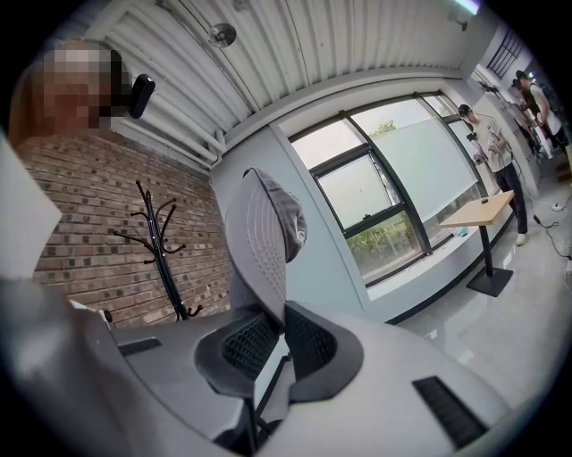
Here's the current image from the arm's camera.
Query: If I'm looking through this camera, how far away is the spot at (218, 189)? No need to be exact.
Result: 165 centimetres
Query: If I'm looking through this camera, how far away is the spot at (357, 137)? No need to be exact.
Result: 150 centimetres
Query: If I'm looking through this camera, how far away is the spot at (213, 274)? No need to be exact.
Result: 109 centimetres
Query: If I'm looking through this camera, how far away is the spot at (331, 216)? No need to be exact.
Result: 126 centimetres
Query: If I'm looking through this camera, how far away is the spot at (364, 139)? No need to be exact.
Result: 142 centimetres
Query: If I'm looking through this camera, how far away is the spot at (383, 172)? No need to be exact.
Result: 138 centimetres
